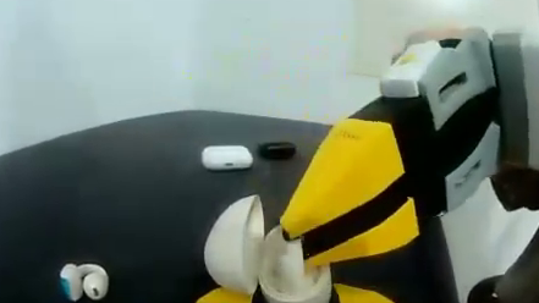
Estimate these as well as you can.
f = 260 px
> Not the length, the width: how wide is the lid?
Side to side, the width of the lid is about 2.0 centimeters.
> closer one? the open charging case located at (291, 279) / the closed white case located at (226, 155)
Of the open charging case located at (291, 279) and the closed white case located at (226, 155), the lower depth value goes to the open charging case.
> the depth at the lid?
The distance from the camera to the lid is 8.6 centimeters.
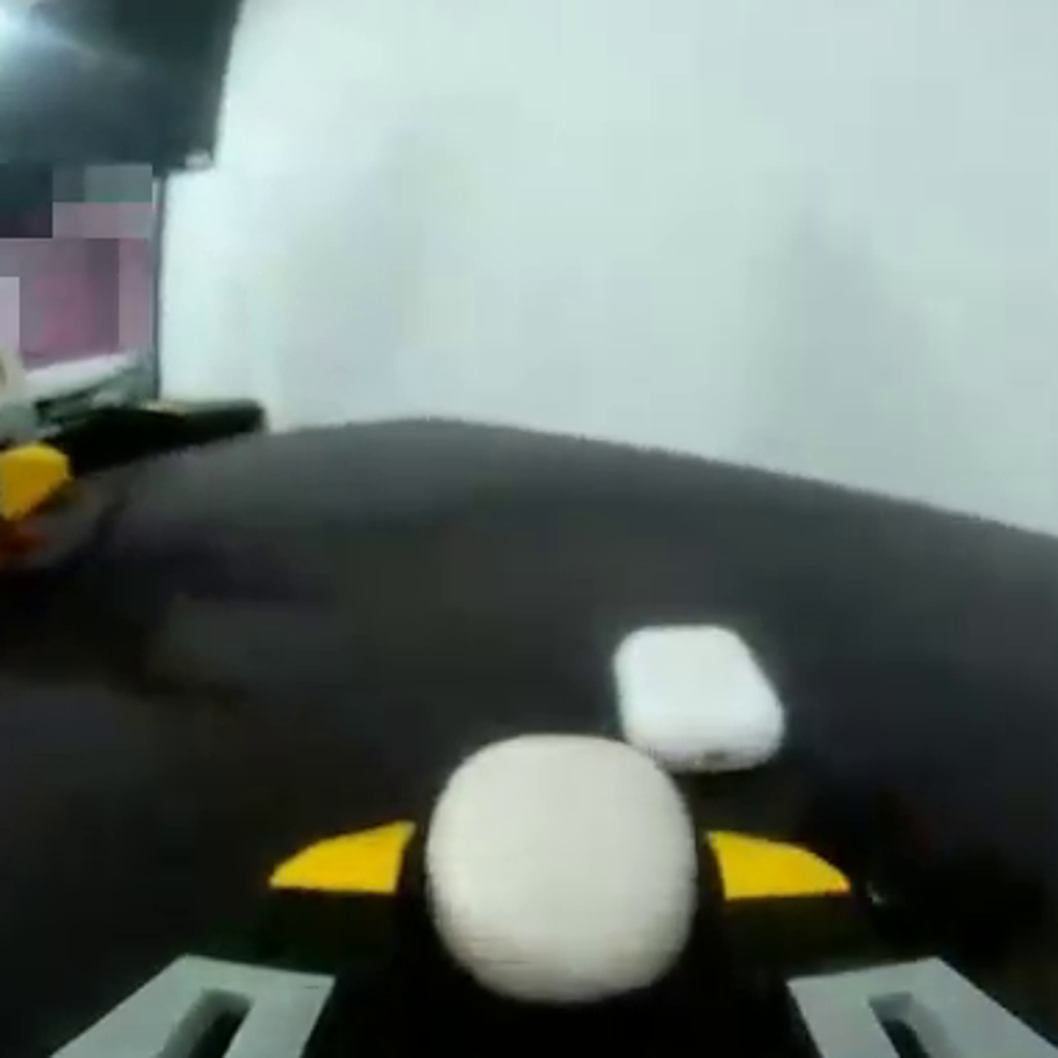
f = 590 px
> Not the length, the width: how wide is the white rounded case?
Side to side, the width of the white rounded case is about 4.5 centimeters.
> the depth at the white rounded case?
The distance from the camera to the white rounded case is 15.3 centimeters.
